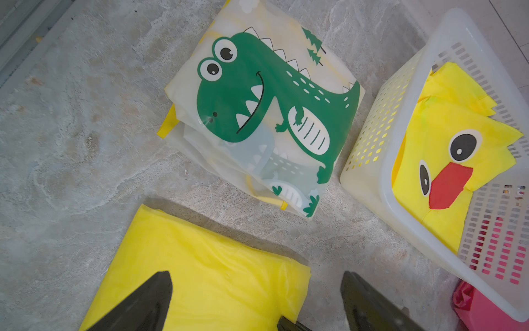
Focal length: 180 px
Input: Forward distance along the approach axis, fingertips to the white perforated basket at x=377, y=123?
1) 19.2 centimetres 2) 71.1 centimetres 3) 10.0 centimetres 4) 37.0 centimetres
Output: 1) 19.2 centimetres
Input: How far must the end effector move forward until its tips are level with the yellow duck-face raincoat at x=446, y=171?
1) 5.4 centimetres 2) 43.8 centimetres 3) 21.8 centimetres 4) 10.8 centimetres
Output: 3) 21.8 centimetres
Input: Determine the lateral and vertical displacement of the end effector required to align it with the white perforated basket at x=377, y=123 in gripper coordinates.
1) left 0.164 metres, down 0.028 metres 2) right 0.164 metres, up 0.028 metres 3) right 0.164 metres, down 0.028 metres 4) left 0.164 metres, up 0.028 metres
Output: 2) right 0.164 metres, up 0.028 metres
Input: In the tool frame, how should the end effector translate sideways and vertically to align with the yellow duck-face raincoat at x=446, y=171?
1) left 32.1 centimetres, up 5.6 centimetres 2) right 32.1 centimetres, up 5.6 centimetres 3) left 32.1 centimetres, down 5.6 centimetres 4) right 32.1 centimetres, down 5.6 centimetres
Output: 4) right 32.1 centimetres, down 5.6 centimetres
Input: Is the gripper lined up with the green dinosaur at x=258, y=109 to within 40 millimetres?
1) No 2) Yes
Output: 1) No
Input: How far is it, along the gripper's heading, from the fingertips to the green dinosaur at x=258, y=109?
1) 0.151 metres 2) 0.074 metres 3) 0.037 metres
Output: 1) 0.151 metres
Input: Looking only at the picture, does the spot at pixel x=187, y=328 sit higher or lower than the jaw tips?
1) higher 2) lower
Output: 2) lower
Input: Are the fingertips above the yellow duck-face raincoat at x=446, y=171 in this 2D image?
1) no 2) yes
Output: 1) no
